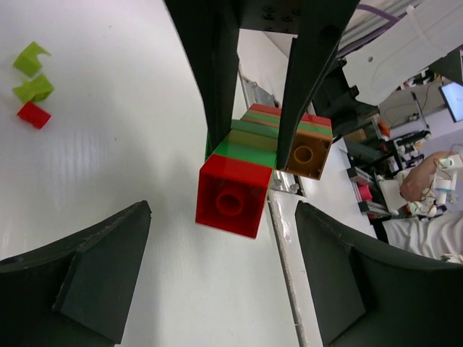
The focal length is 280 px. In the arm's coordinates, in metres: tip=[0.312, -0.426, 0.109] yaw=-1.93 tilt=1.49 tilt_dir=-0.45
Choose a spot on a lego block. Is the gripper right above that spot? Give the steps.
Lego block: at (234, 186)
Going straight down, the gripper lands at: (119, 252)
Error right in the picture: about -0.012 m (as if seen from straight overhead; perspective puts the point's pixel right of the landing spot)
Error up in the picture: about 0.001 m
Picture right, in the arm's axes = (cos(yaw), sin(yaw)) = (cos(-1.93), sin(-1.93)) = (-0.352, -0.936)
Picture up, in the arm's axes = (-sin(yaw), cos(yaw)) = (0.936, -0.352)
Move = error right * picture right + error up * picture up = -0.012 * (-0.352, -0.936) + 0.001 * (0.936, -0.352) = (0.005, 0.011) m
New position = tip + move = (0.312, -0.426) + (0.005, 0.011) = (0.317, -0.415) m
Distance to move = sqrt(0.005^2 + 0.011^2) = 0.012 m
Lined up (within 0.02 m)? 0.012 < 0.02, so yes
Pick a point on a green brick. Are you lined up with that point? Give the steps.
Green brick: at (232, 150)
Going straight down, the gripper lands at: (119, 252)
Error right in the picture: about -0.007 m (as if seen from straight overhead; perspective puts the point's pixel right of the landing spot)
Error up in the picture: about 0.027 m
Picture right, in the arm's axes = (cos(yaw), sin(yaw)) = (cos(-1.93), sin(-1.93)) = (-0.352, -0.936)
Picture up, in the arm's axes = (-sin(yaw), cos(yaw)) = (0.936, -0.352)
Move = error right * picture right + error up * picture up = -0.007 * (-0.352, -0.936) + 0.027 * (0.936, -0.352) = (0.028, -0.003) m
New position = tip + move = (0.312, -0.426) + (0.028, -0.003) = (0.340, -0.429) m
Distance to move = sqrt(0.028^2 + (-0.003)^2) = 0.028 m
Lined up (within 0.02 m)? 0.028 >= 0.02, so no
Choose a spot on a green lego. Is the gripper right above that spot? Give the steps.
Green lego: at (34, 90)
Going straight down, the gripper lands at: (119, 252)
Error right in the picture: about -0.091 m
Error up in the picture: about 0.084 m
Picture right, in the arm's axes = (cos(yaw), sin(yaw)) = (cos(-1.93), sin(-1.93)) = (-0.352, -0.936)
Picture up, in the arm's axes = (-sin(yaw), cos(yaw)) = (0.936, -0.352)
Move = error right * picture right + error up * picture up = -0.091 * (-0.352, -0.936) + 0.084 * (0.936, -0.352) = (0.111, 0.056) m
New position = tip + move = (0.312, -0.426) + (0.111, 0.056) = (0.423, -0.370) m
Distance to move = sqrt(0.111^2 + 0.056^2) = 0.124 m
Lined up (within 0.02 m)? 0.124 >= 0.02, so no
